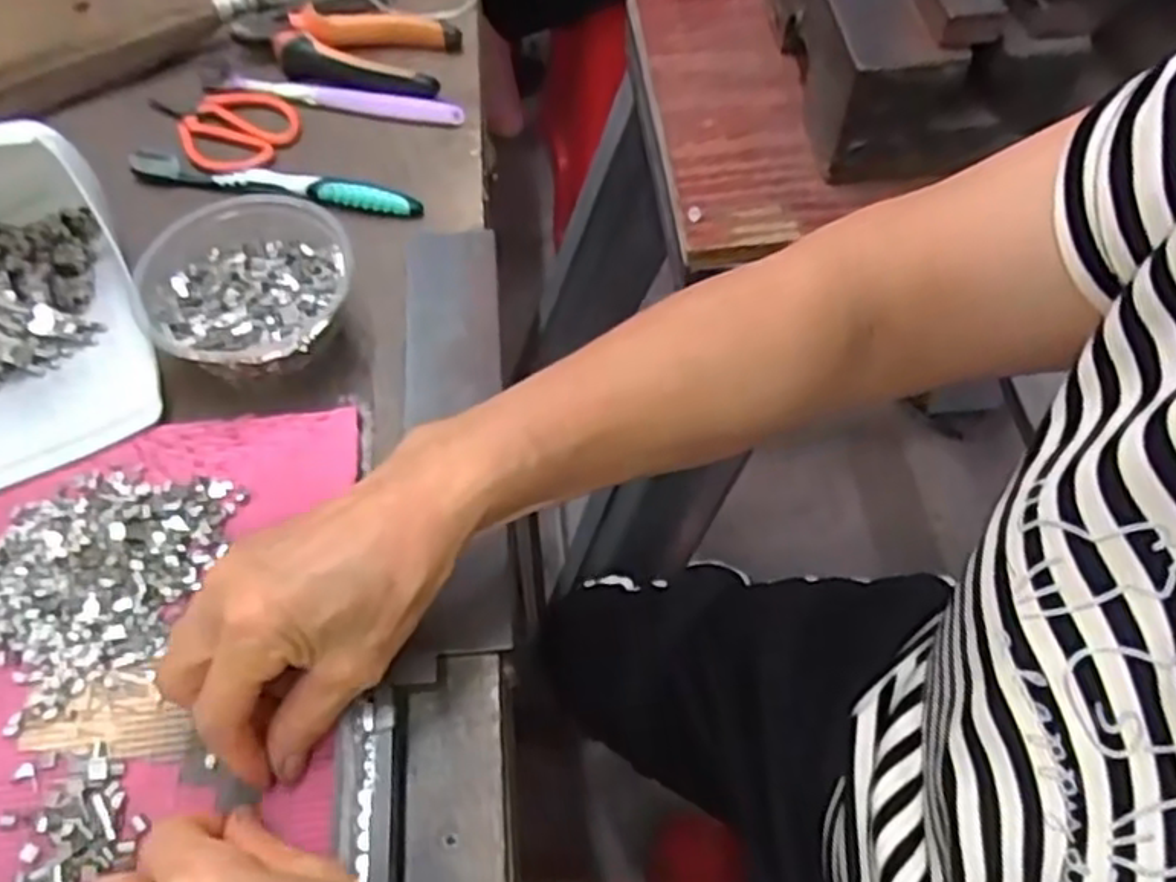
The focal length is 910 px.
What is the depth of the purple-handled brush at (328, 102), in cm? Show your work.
Opposite edges: (222, 87), (465, 117)
Real span across the line of sight ≈ 15.9 cm
Apparent span = √((465 - 222)² + (117 - 87)²) = 245 px
Distance = focal length × real span / apparent span = 910 × 15.9 / 245 = 59.1 cm
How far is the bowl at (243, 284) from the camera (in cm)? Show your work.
Opposite edges: (134, 279), (353, 279)
Real span across the line of sight ≈ 11.3 cm
Apparent span = 353 - 134 = 219 px
Distance = focal length × real span / apparent span = 910 × 11.3 / 219 = 47.0 cm
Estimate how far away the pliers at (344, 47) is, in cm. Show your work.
Opposite edges: (276, 33), (460, 52)
Real span across the line of sight ≈ 12.4 cm
Apparent span = √((460 - 276)² + (52 - 33)²) = 185 px
Distance = focal length × real span / apparent span = 910 × 12.4 / 185 = 61.0 cm
